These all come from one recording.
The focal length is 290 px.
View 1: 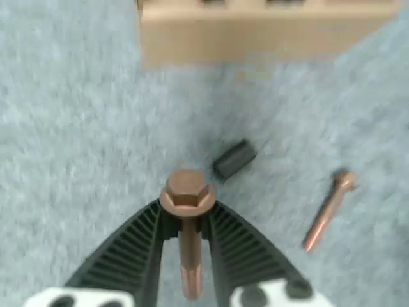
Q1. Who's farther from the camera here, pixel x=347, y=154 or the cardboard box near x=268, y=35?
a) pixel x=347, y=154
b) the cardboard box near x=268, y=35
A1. a

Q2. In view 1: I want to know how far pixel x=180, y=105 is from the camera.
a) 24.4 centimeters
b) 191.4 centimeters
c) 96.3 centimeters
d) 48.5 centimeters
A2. a

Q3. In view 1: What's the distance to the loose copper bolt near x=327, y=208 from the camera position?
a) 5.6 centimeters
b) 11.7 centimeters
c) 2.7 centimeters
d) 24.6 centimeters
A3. d

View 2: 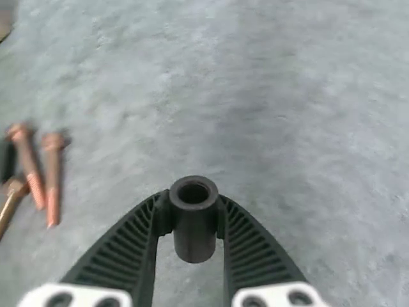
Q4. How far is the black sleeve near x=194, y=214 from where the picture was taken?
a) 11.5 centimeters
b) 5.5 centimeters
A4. a

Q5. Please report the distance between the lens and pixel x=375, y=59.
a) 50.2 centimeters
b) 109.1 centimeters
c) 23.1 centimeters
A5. c

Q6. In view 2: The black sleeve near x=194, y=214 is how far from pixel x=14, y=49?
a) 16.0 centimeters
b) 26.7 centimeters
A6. b

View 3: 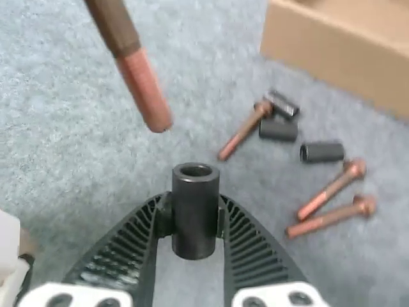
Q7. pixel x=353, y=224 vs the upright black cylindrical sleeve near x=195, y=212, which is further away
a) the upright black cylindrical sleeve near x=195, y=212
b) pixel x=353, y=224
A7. b

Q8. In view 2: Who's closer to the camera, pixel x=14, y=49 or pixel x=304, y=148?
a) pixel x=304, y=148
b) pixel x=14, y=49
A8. a

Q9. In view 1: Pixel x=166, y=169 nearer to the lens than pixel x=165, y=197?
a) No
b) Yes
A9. a

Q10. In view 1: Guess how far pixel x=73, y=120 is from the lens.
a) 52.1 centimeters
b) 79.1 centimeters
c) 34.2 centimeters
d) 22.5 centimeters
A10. d

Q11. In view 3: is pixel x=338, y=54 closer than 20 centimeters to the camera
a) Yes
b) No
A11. b

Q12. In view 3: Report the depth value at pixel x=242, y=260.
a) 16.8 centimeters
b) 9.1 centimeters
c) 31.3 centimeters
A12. b

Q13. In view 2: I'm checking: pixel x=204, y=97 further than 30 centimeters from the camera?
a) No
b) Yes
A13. a

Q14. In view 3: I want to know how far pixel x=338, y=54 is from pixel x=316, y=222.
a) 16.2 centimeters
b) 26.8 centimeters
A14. a

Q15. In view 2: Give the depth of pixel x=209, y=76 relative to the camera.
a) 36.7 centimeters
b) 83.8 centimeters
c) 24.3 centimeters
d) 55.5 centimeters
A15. c

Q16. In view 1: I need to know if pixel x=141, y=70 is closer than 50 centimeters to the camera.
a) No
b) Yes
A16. b

